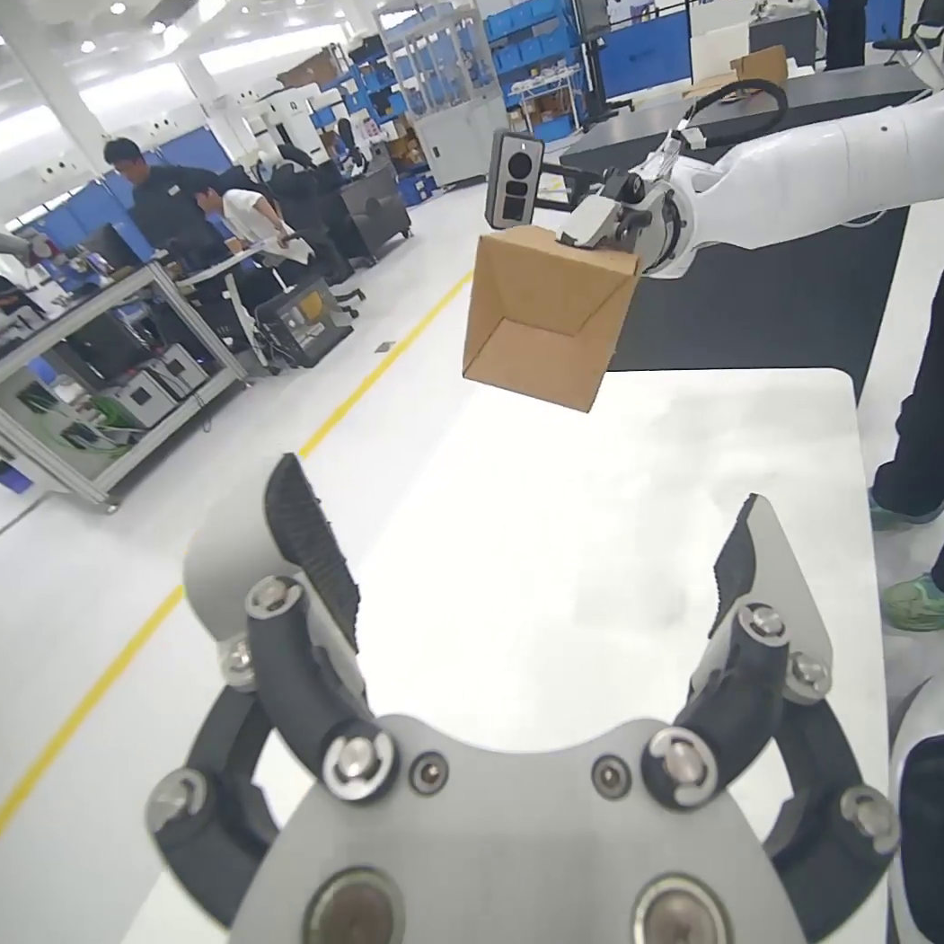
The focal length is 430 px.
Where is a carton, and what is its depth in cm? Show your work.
Pixel: (541, 320)
Opposite edges: (471, 294), (619, 337)
Span in pixels = sqrt((619 - 471)^2 + (337 - 294)^2) = 154 px
Real span ≈ 8.4 cm
Distance from the camera = focal length * real span / span in pixels = 430 * 8.4 / 154 = 23.5 cm
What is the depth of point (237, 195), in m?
2.603
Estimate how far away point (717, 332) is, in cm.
115.0
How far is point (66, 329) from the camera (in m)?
2.076
